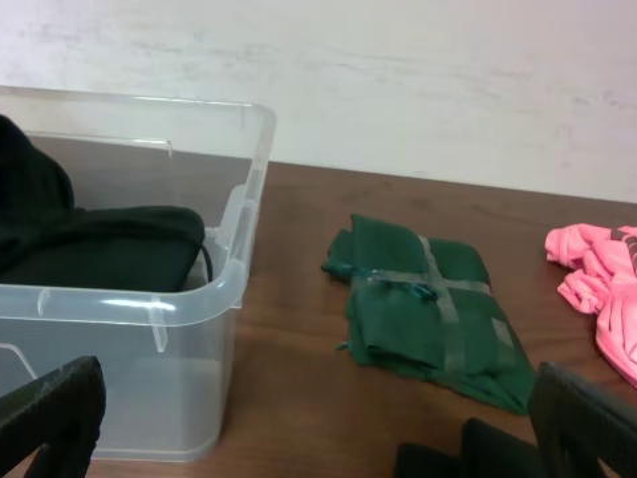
Is the container at pixel (x=96, y=312) nearer the camera than the surface at (x=179, y=45), or is it the reverse?
(A) the surface at (x=179, y=45) (B) the container at pixel (x=96, y=312)
=> B
Is the surface at (x=514, y=428) farther from the camera than the surface at (x=202, y=81), or is it the other way around?
(A) the surface at (x=202, y=81) (B) the surface at (x=514, y=428)
=> A
depth of the surface at (x=384, y=53) relative to the surface at (x=17, y=98), how much more
(A) 10 centimetres (B) 7 centimetres (C) 16 centimetres
=> C
Estimate the true distance between the container at pixel (x=96, y=312) and the surface at (x=35, y=237).
(A) 4 centimetres (B) 6 centimetres (C) 12 centimetres
=> C
The surface at (x=514, y=428) and the surface at (x=384, y=53): distance?
(A) 44 centimetres (B) 21 centimetres (C) 198 centimetres (D) 93 centimetres
=> A
closer to camera: the surface at (x=35, y=237) or the surface at (x=457, y=263)?
(A) the surface at (x=35, y=237) (B) the surface at (x=457, y=263)
=> A
